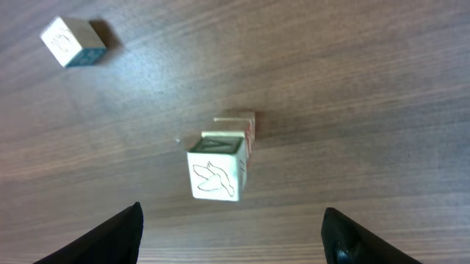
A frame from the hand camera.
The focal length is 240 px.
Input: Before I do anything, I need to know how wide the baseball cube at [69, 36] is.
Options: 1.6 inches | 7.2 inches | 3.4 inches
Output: 1.6 inches
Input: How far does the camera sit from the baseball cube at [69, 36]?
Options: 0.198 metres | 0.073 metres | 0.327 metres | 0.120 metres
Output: 0.198 metres
